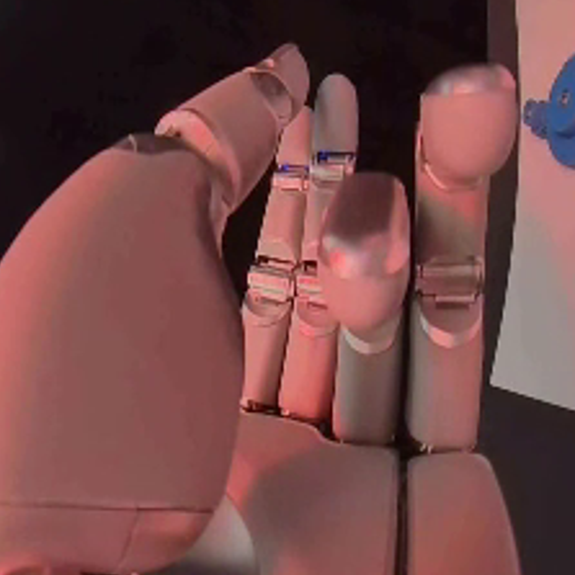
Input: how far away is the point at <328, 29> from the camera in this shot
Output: 592 mm
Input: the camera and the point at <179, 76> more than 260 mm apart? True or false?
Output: true
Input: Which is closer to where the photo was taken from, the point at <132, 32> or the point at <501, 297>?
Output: the point at <501, 297>
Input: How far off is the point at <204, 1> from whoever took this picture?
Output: 607 mm
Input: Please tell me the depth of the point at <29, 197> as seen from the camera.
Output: 599 mm
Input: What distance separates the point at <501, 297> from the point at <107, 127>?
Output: 679 mm
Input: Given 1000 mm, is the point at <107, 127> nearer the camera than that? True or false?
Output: true
